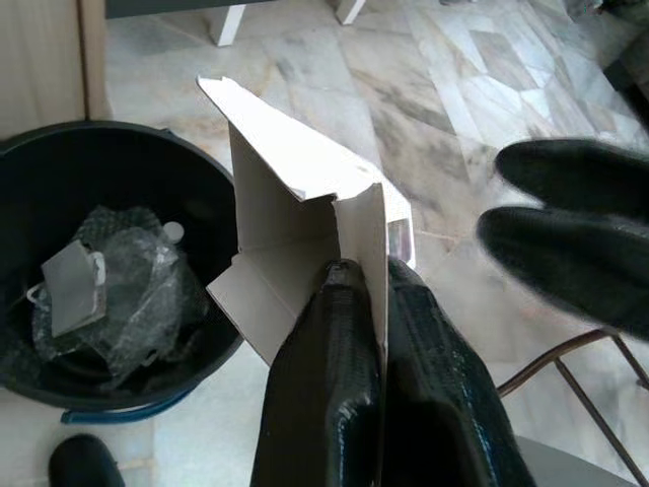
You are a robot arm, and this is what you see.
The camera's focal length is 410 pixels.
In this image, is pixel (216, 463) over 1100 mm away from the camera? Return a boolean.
False

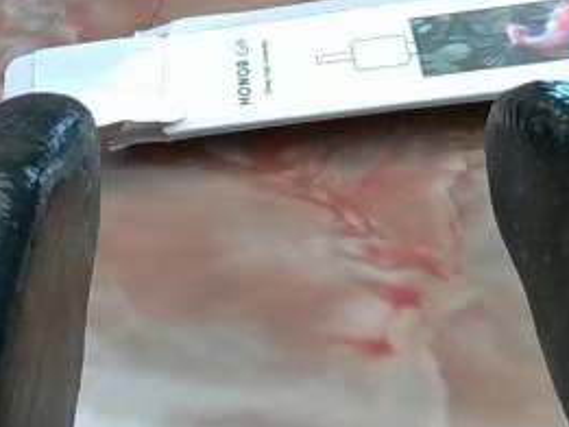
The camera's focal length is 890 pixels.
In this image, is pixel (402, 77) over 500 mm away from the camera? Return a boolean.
False

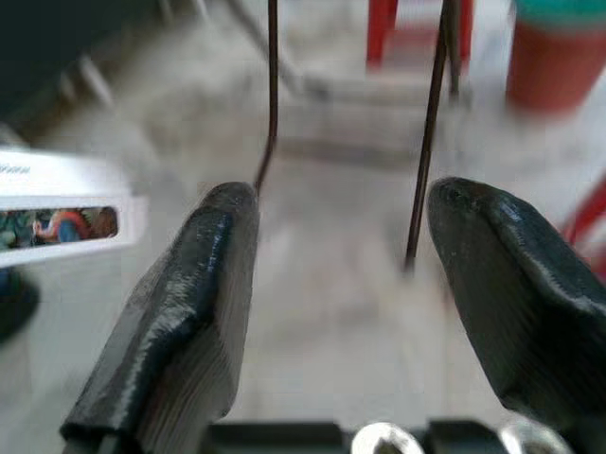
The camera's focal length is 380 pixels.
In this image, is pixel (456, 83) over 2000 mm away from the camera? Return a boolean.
False

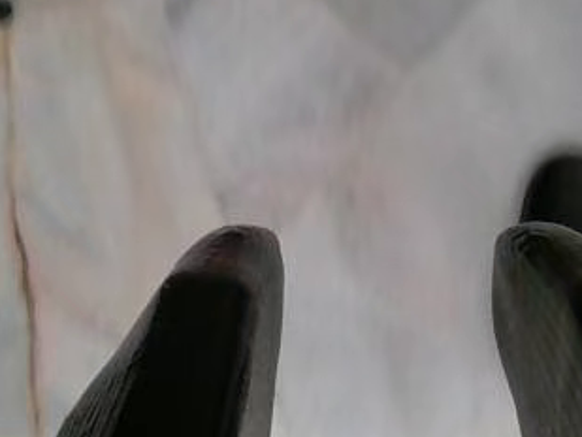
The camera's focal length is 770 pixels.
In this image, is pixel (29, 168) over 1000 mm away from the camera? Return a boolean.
False

